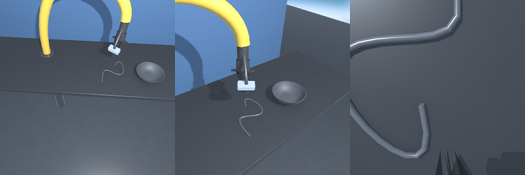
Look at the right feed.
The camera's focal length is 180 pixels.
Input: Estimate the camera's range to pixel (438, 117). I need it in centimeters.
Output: 17.5 cm
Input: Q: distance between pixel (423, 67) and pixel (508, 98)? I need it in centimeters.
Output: 8.8 cm
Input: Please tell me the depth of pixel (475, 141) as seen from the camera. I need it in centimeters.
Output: 18.4 cm
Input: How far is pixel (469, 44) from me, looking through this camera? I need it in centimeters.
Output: 16.0 cm
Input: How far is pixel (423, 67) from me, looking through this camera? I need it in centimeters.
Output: 16.2 cm
